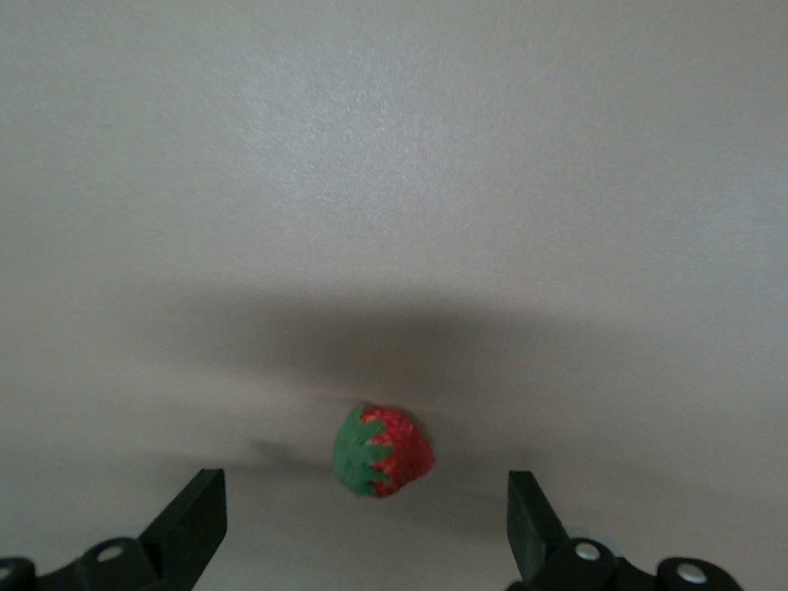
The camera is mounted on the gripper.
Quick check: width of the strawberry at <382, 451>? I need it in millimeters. 34 millimeters
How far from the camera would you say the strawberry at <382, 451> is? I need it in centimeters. 16.3 centimeters
